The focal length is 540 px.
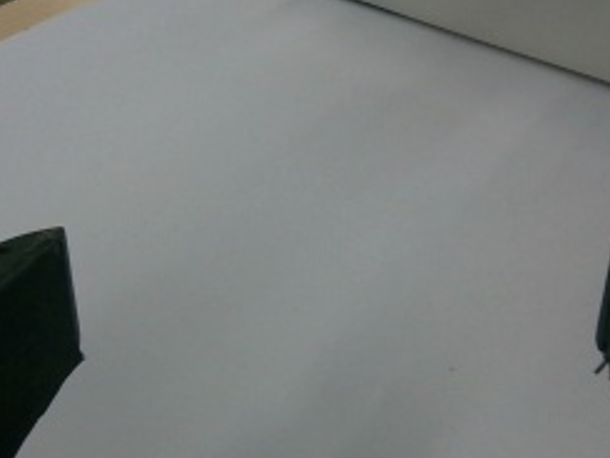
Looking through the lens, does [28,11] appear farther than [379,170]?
Yes

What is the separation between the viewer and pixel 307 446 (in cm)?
18.5

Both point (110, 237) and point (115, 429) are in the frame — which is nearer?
point (115, 429)

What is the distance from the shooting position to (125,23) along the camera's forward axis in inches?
14.99

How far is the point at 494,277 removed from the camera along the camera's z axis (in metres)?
0.233

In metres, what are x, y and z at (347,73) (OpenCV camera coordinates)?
(0.026, -0.098, 0.337)

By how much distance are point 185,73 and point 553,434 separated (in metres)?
0.276

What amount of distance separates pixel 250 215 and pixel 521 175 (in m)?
0.139

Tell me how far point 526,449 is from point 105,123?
0.259 metres

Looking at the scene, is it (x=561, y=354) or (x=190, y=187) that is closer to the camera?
(x=561, y=354)

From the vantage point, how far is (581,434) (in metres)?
0.189

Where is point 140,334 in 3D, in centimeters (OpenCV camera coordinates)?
(-6.5, 4.1, 21.3)

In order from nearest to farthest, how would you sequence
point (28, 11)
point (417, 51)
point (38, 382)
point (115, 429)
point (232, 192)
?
point (38, 382), point (115, 429), point (232, 192), point (417, 51), point (28, 11)

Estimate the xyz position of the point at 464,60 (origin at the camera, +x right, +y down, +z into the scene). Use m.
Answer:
(0.103, -0.109, 0.347)

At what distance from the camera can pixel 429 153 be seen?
0.940 feet

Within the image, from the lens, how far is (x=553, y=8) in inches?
12.09

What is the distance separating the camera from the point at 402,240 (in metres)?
0.246

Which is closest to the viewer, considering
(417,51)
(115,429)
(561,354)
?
(115,429)

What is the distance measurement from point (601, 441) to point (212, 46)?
308 millimetres

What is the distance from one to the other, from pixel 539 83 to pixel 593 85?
1.29 inches

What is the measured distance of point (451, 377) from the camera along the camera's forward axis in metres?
0.203

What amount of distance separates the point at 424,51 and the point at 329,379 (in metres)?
0.242

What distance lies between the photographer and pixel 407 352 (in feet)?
0.686
